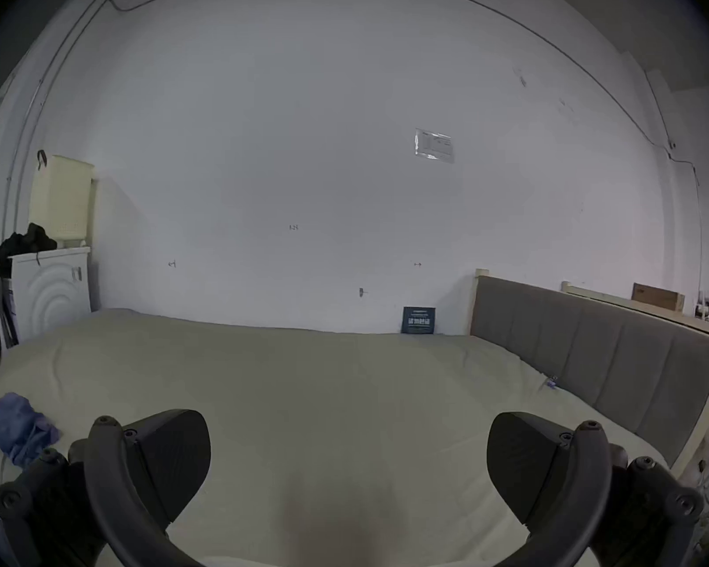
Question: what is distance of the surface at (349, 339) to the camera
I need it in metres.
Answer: 1.046 m

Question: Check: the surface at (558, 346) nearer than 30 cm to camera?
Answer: no

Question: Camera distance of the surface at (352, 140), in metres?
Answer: 1.083 m

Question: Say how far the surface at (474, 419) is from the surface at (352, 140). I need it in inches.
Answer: 47.7 in

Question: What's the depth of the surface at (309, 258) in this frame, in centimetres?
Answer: 113.4 cm

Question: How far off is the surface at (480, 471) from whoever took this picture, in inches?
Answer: 13.1 in

